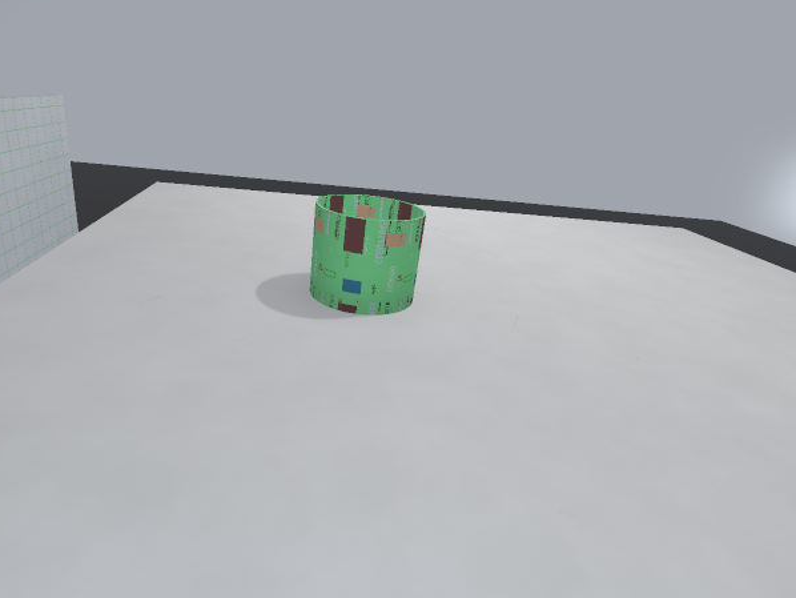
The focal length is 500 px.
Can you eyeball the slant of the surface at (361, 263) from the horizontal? around 90°
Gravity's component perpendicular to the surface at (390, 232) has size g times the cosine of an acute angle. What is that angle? around 90°
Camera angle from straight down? around 68°
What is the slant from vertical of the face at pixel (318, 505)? around 90°
